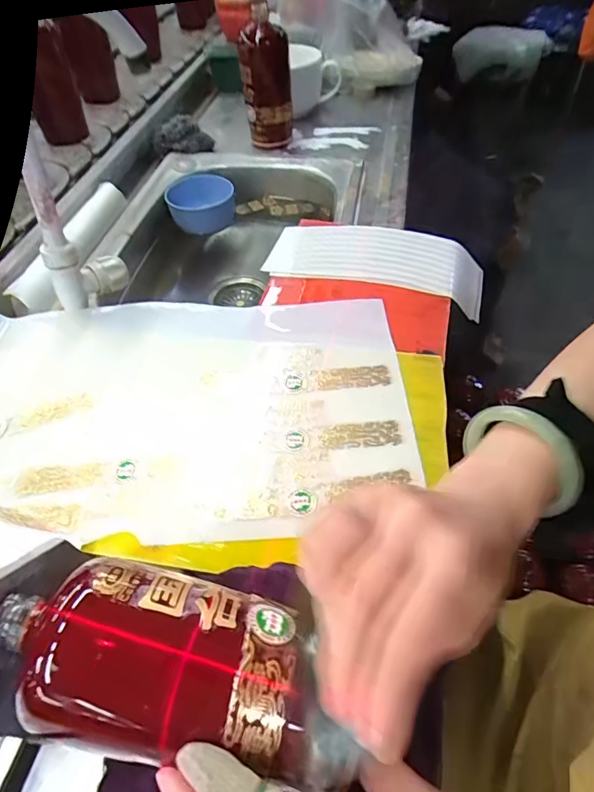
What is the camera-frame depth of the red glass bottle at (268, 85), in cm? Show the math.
Opposite edges: (261, 22), (268, 150)
True span parallel to the image plane: about 20.3 cm
Apparent span = sqrt((268 - 261)^2 + (150 - 22)^2) = 128 px
Focal length: about 450 px
Distance = focal length * true span / apparent span = 450 * 20.3 / 128 = 71.4 cm
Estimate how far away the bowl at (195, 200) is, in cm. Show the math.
Opposite edges: (164, 201), (234, 201)
True span parallel to the image plane: about 11.4 cm
Apparent span = 234 - 164 = 70 px
Distance = focal length * true span / apparent span = 450 * 11.4 / 70 = 73.3 cm
